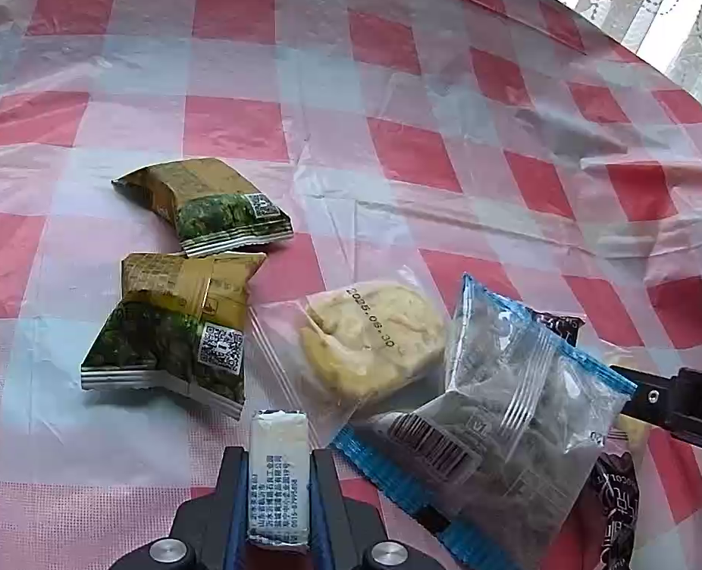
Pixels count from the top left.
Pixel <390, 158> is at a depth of 0.27 meters.
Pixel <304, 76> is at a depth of 0.28 meters.
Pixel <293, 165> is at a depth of 0.24 meters.
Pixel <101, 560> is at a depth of 0.09 meters.
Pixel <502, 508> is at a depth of 0.12 meters.
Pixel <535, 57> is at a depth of 0.39 meters.
